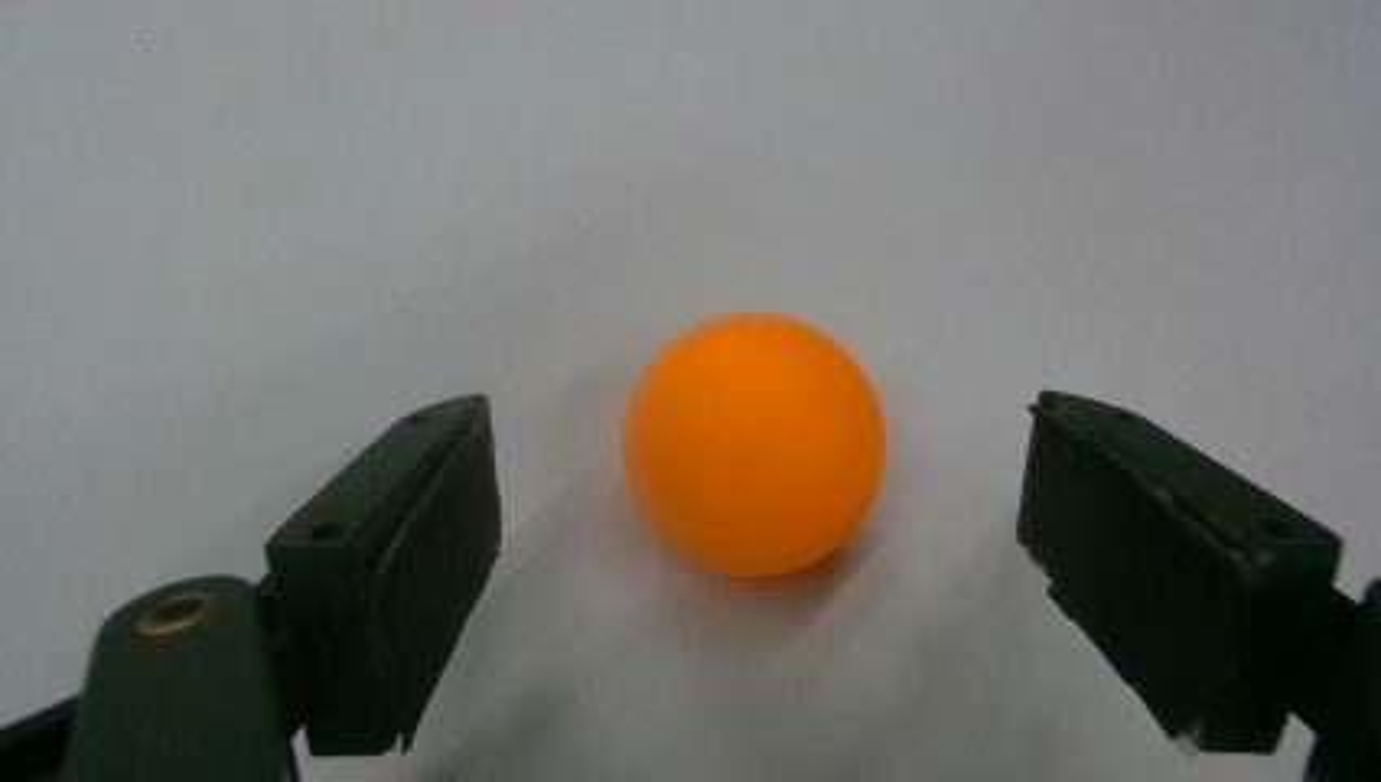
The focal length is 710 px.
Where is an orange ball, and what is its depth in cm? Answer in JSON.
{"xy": [754, 434], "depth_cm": 9.4}
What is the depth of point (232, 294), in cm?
13.8
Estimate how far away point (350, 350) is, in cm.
13.4
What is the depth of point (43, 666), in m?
0.099
